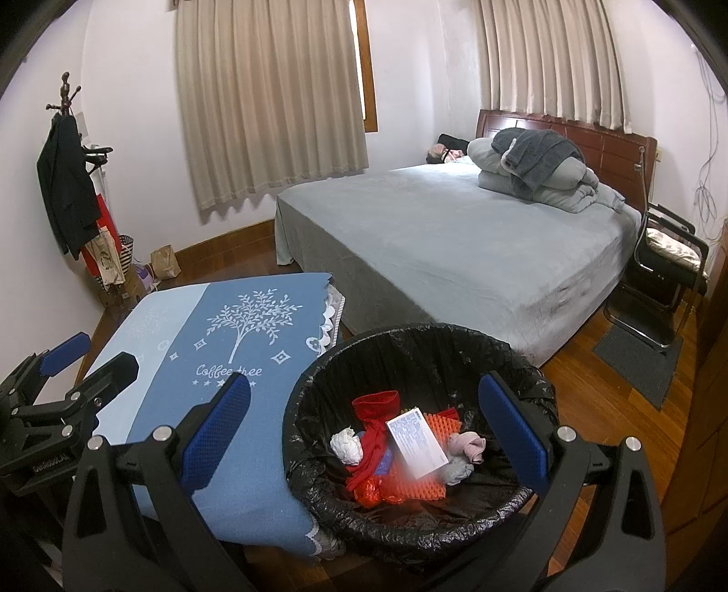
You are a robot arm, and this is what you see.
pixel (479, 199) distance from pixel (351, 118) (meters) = 1.5
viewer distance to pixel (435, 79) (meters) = 2.3
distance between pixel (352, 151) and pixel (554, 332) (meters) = 2.2
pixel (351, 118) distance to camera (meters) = 2.1
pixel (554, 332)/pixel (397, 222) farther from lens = pixel (397, 222)
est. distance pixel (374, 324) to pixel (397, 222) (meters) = 0.4
